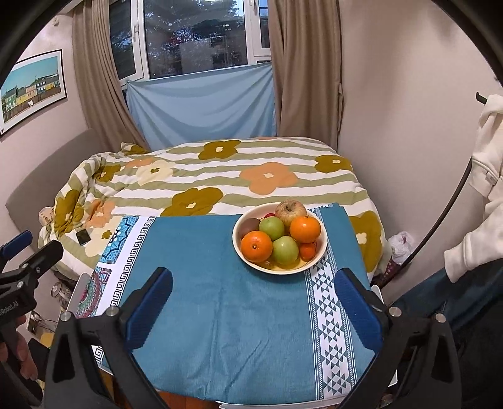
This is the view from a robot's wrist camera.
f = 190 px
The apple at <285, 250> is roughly 51 mm across.
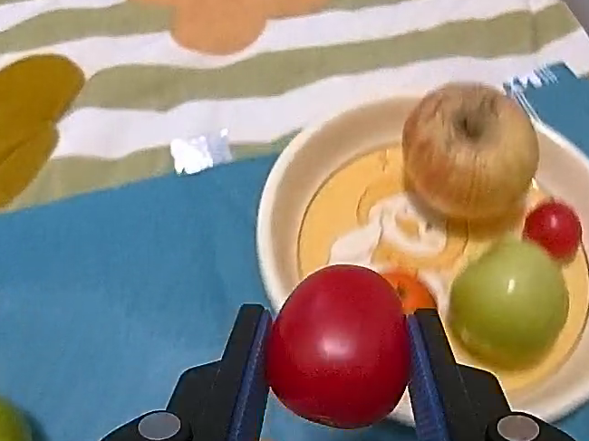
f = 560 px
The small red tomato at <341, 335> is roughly 28 mm across.
